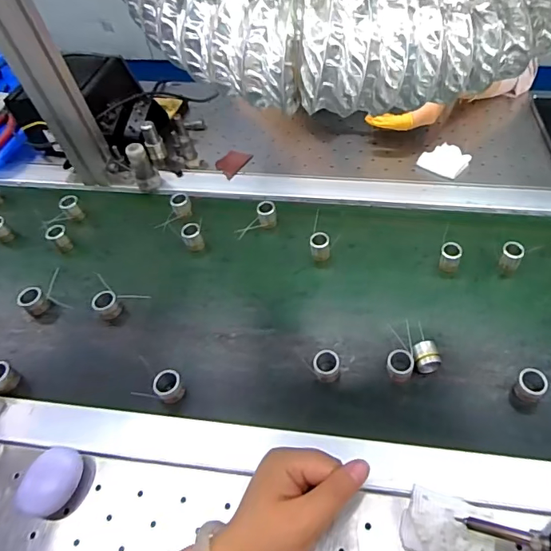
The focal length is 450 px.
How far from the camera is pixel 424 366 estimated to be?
1.451 feet

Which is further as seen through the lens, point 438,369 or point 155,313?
point 155,313

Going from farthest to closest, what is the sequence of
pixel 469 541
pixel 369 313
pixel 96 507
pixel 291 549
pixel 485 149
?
pixel 485 149, pixel 369 313, pixel 96 507, pixel 469 541, pixel 291 549

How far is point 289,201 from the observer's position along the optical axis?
0.609 meters

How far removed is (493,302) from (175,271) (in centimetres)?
37.9

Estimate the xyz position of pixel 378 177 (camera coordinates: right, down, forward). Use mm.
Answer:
(147, -139, 618)

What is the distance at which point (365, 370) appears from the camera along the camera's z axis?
0.467 meters

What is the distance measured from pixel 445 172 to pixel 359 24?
0.399 m

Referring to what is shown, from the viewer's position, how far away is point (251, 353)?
0.501 m

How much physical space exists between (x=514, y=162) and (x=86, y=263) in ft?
1.956

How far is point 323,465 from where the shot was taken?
13.89 inches

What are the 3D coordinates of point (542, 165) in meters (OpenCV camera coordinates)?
(0.382, -0.156, 0.594)

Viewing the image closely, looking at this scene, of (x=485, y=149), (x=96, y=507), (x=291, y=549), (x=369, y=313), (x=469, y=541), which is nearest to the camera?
(x=291, y=549)

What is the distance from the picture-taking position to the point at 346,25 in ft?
0.809

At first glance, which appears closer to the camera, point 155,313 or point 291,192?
point 155,313

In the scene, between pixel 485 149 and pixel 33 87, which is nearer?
pixel 33 87

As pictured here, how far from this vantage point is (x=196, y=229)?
572 mm

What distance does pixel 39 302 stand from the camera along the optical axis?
561 mm

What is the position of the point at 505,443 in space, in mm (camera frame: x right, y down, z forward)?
(213, 154, 420)

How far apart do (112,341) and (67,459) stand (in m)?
0.126

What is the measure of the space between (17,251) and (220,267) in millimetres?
285

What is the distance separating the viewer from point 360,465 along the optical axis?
343mm

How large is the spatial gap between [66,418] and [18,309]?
15.0cm
